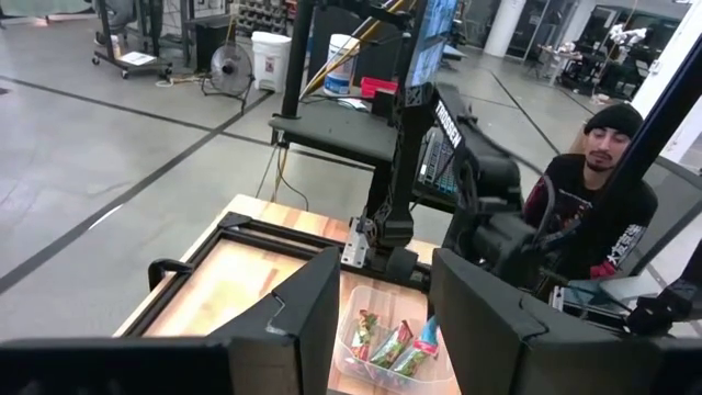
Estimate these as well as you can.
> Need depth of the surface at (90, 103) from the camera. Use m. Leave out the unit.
3.05
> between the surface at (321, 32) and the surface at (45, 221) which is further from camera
surface at (45, 221)
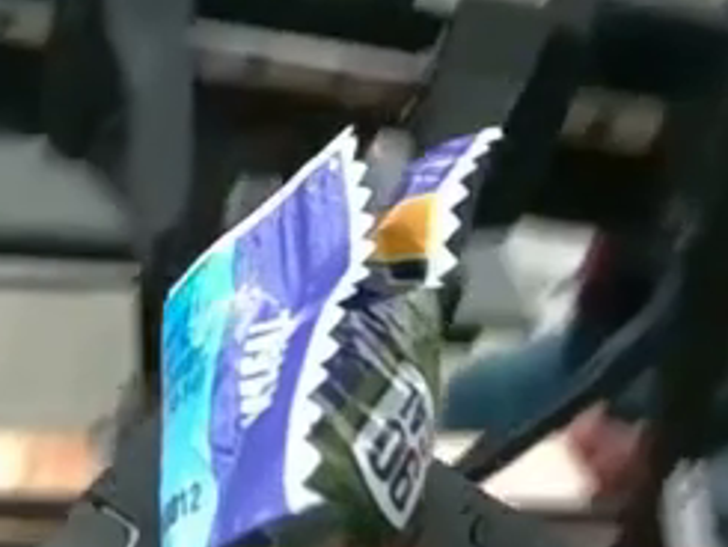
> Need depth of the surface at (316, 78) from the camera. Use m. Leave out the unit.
0.22
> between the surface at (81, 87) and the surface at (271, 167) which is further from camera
surface at (271, 167)
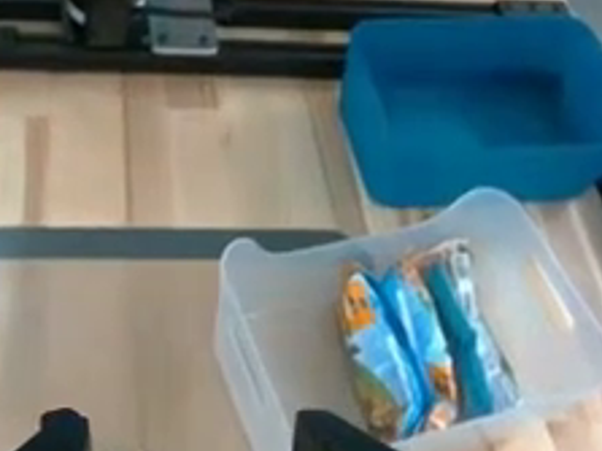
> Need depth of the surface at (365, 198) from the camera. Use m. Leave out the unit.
0.65
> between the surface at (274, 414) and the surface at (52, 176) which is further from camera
surface at (52, 176)
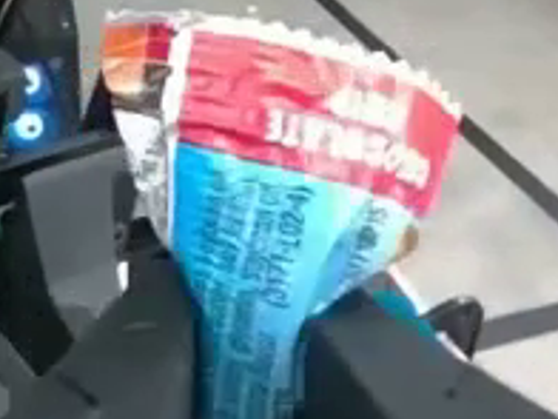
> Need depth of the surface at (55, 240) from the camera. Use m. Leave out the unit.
0.17
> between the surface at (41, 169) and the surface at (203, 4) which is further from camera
surface at (203, 4)
